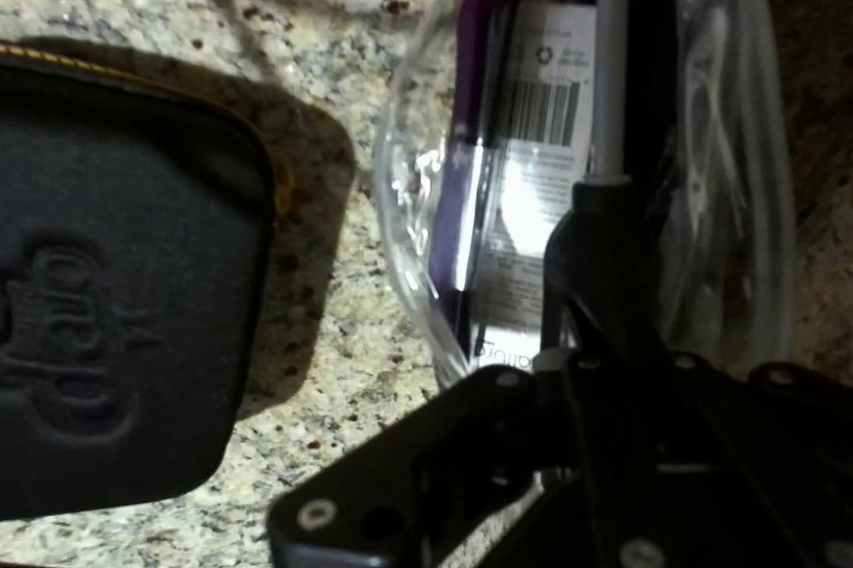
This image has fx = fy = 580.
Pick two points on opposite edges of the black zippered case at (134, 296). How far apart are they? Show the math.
Real size ≈ 13.2 cm
Opposite edges: (134, 82), (134, 503)
Size in the image = 503 - 82 = 421 px
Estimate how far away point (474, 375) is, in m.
0.121
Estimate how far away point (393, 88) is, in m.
0.220
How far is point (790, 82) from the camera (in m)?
0.240
